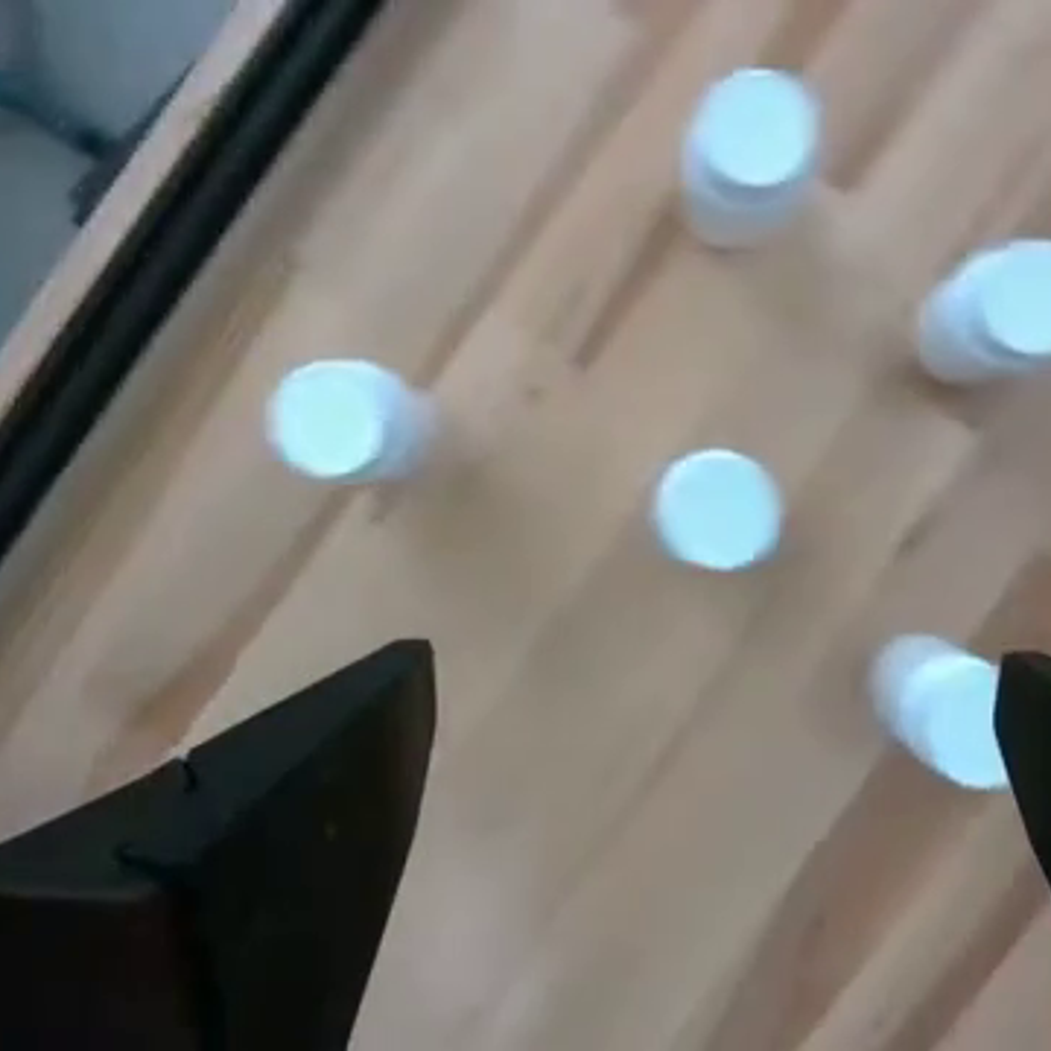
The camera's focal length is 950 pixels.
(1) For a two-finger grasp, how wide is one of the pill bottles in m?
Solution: 0.039 m
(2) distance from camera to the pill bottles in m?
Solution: 0.289 m
